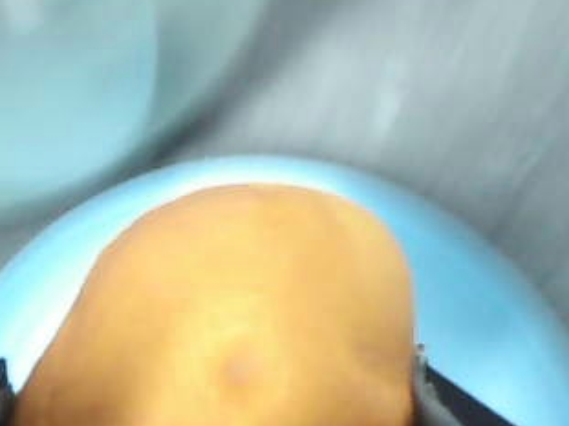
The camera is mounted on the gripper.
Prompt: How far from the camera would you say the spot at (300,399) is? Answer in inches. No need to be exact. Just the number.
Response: 4

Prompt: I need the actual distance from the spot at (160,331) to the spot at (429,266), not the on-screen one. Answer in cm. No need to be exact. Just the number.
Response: 17

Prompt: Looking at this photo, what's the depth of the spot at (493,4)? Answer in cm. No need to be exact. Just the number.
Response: 31

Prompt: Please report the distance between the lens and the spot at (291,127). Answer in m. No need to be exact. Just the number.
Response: 0.29

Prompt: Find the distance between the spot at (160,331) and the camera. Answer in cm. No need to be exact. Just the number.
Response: 10

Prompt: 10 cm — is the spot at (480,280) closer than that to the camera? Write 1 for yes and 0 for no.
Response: 0

